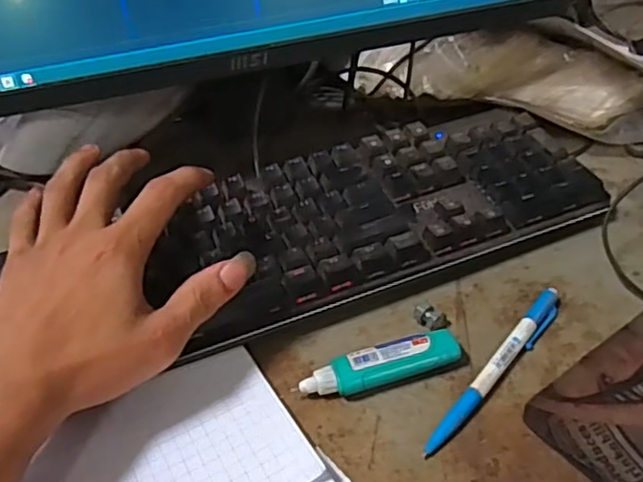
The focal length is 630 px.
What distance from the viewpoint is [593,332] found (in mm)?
368

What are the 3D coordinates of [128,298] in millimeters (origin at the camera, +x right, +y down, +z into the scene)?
(-96, 29, 313)

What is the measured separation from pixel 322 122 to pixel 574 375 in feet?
1.002

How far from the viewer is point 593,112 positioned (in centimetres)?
50.7

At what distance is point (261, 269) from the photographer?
0.392 metres

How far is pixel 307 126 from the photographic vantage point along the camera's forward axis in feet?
1.800

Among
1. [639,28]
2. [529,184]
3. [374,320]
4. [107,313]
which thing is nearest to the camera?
[107,313]

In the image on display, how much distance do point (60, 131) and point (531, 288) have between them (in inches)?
14.31

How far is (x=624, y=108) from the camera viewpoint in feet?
1.712

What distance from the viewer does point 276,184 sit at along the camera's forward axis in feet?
1.462

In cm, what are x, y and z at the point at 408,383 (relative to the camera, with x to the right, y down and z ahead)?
(4.9, 8.0, 35.3)

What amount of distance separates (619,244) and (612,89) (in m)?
0.168

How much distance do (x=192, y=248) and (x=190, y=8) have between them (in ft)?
0.536

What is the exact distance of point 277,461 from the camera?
1.030 ft

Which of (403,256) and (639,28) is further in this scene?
(639,28)

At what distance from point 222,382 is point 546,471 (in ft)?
0.581

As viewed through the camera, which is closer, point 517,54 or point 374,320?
point 374,320

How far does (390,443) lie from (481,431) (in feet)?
0.155

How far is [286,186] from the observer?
1.454 ft

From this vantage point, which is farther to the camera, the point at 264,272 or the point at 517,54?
the point at 517,54

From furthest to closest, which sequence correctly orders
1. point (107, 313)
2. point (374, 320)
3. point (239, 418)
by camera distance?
point (374, 320)
point (239, 418)
point (107, 313)

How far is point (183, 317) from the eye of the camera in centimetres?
32.2

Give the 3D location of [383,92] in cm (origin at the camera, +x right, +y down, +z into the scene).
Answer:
(5.7, -13.7, 58.1)
